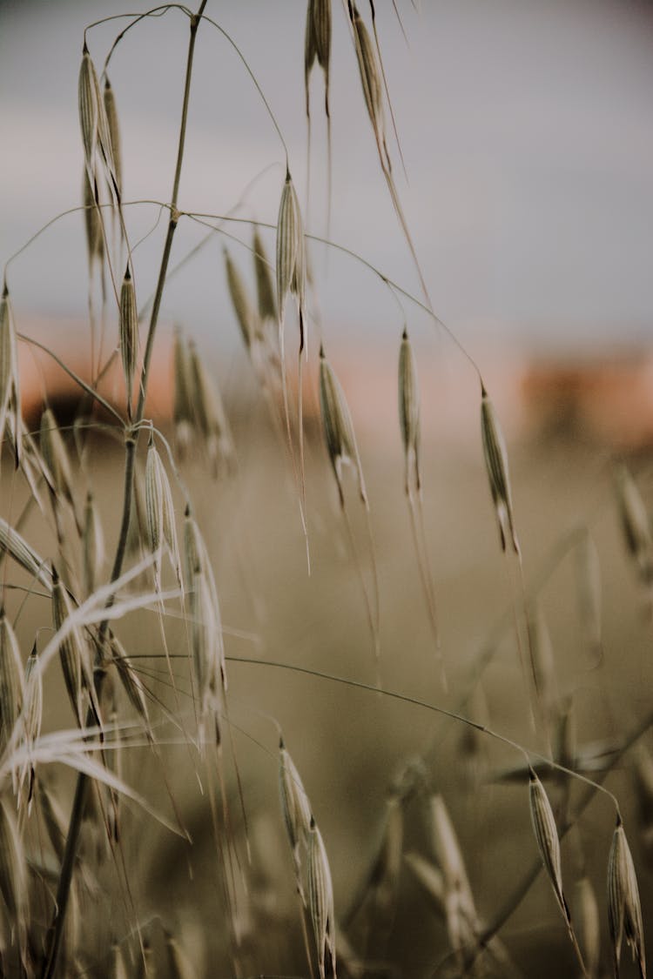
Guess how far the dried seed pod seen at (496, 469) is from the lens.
~12cm

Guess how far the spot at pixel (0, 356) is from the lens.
~10cm

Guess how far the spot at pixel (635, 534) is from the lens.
~15cm

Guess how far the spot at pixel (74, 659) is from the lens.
~10cm

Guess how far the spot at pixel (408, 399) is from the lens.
~12cm

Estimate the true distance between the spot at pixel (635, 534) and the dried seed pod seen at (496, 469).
~5cm

